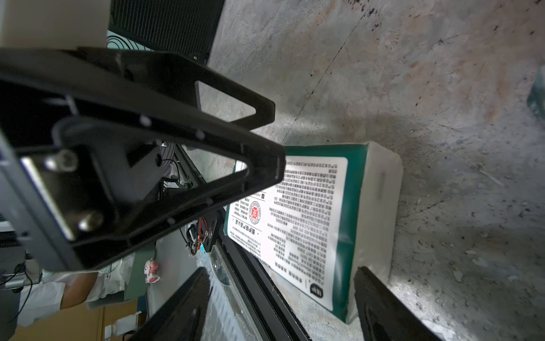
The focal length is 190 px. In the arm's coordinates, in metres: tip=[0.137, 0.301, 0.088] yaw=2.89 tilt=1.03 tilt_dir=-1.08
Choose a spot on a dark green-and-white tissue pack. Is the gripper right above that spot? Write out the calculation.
Dark green-and-white tissue pack: at (324, 218)
Going straight down, the gripper lands at: (317, 267)
Offset right in the picture: about 0.008 m
Offset up in the picture: about 0.027 m
Picture right, in the arm's axes = (cos(yaw), sin(yaw)) = (cos(2.89), sin(2.89)) = (-0.969, 0.249)
Picture up, in the arm's axes = (-sin(yaw), cos(yaw)) = (-0.249, -0.969)
Move = offset right * picture right + offset up * picture up = 0.008 * (-0.969, 0.249) + 0.027 * (-0.249, -0.969) = (-0.014, -0.024) m
Goal = tip + move = (0.137, 0.301) + (-0.014, -0.024) = (0.123, 0.277) m
Length of the move = sqrt((-0.014)^2 + (-0.024)^2) = 0.028 m
Lined up (within 0.02 m)? 0.028 >= 0.02, so no
